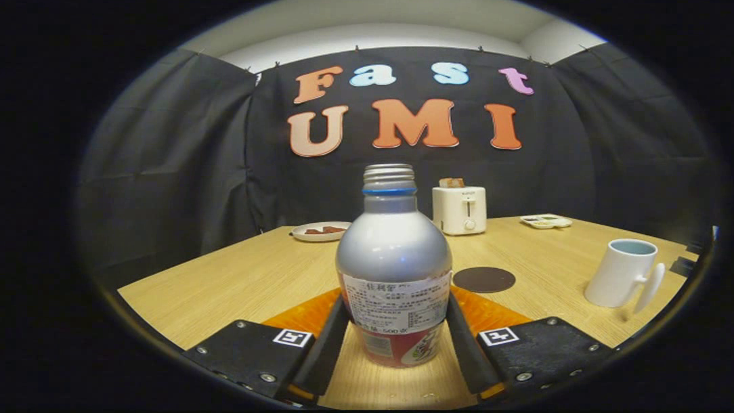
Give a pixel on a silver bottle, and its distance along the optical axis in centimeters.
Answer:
(393, 257), 9.9 centimeters

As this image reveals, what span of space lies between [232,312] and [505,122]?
1.208m

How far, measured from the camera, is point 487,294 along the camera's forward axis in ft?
0.819

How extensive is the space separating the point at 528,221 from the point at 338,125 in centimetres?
91.3

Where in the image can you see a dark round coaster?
(484, 279)

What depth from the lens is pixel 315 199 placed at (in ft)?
3.342

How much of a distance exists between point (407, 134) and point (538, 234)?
0.700 metres

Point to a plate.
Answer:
[320, 231]

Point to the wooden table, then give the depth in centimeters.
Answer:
(235, 284), 31.9 centimeters

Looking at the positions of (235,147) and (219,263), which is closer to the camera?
(219,263)

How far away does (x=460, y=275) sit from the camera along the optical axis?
0.326 m

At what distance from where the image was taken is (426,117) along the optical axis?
0.901m

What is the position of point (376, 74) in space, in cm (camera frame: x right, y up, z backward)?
(2.9, 76.6, -93.1)

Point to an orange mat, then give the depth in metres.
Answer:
[493, 311], 0.091 metres

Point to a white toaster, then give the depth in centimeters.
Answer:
(459, 210), 59.3 centimeters

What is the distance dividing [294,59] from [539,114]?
1.461m

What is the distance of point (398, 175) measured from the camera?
10.9 cm

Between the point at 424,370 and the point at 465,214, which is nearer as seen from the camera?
the point at 424,370

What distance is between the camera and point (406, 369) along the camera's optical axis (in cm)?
12.4

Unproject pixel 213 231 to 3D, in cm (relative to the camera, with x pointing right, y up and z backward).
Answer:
(-72.9, -12.8, -85.9)

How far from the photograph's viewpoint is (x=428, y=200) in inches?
36.43

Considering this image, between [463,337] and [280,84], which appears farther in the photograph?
[280,84]

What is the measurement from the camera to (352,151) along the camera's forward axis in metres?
0.966
